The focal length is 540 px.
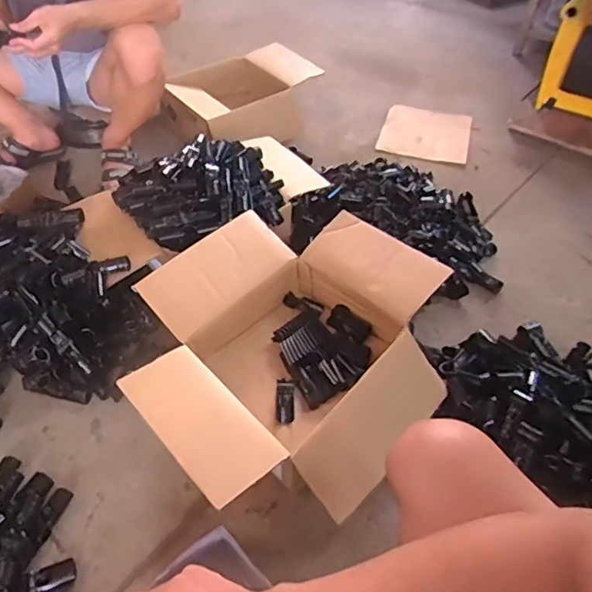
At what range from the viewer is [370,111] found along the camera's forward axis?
6.102ft

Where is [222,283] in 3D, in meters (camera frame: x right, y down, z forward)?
(-0.138, -0.024, 1.003)

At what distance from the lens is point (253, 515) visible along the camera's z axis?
0.887 metres

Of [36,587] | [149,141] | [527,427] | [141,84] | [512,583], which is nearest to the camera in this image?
[512,583]

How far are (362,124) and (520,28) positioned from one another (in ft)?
3.066

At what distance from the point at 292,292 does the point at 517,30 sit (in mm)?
1767

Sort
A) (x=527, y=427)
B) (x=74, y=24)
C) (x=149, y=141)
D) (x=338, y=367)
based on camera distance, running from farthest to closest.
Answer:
1. (x=149, y=141)
2. (x=74, y=24)
3. (x=338, y=367)
4. (x=527, y=427)

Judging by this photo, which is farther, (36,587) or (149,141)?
(149,141)

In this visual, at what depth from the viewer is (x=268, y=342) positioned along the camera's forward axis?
103.7 centimetres

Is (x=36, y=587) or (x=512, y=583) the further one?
(x=36, y=587)

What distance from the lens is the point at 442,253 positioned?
4.152 ft

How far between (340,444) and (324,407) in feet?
0.309

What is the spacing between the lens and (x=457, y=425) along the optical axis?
1.871 ft

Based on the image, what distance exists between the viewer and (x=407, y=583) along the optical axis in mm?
434

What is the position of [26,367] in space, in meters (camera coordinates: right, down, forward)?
(-0.474, 0.125, 0.928)

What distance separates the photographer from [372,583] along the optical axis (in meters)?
0.437

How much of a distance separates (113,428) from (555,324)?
3.069 feet

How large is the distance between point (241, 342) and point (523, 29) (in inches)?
74.06

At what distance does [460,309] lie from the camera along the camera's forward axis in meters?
1.193

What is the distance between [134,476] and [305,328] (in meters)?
0.397

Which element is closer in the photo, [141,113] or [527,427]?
[527,427]

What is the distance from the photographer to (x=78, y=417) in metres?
0.951

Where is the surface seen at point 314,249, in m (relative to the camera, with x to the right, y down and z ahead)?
(0.036, -0.091, 1.053)
